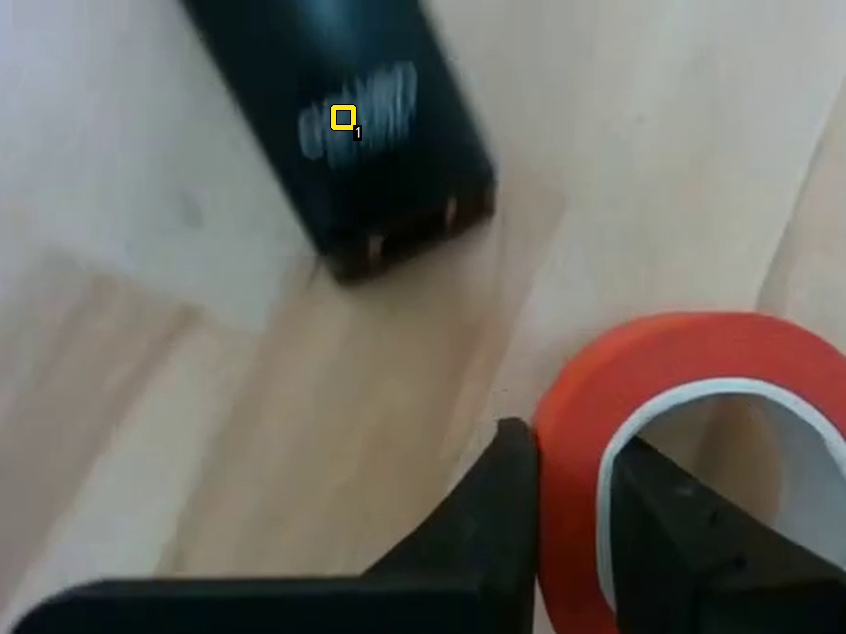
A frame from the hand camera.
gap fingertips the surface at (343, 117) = 6.7 cm
